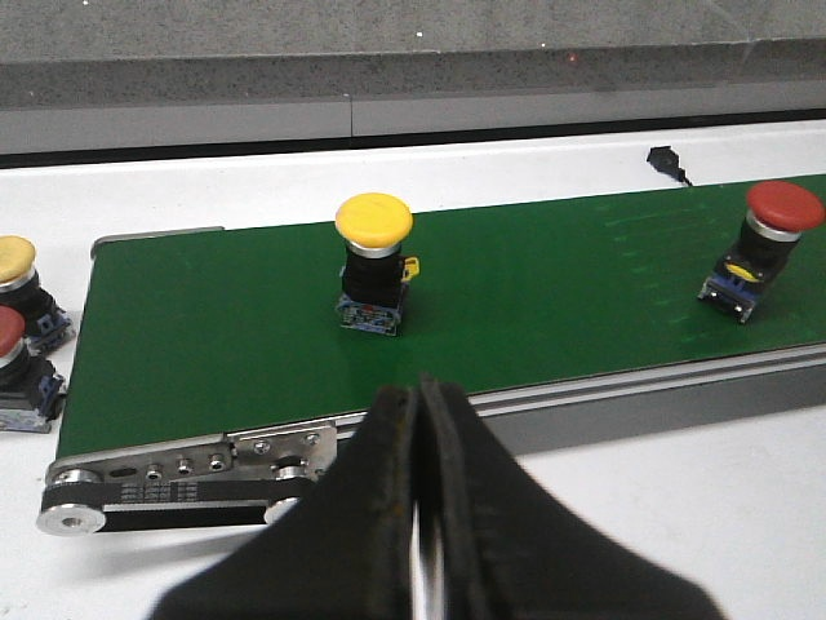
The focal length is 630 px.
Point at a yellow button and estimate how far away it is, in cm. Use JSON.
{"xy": [374, 220], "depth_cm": 31.3}
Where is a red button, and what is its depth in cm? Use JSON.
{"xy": [781, 206], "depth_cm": 33.7}
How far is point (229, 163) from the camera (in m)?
0.57
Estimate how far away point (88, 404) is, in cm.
31.7
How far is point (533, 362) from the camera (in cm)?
35.3
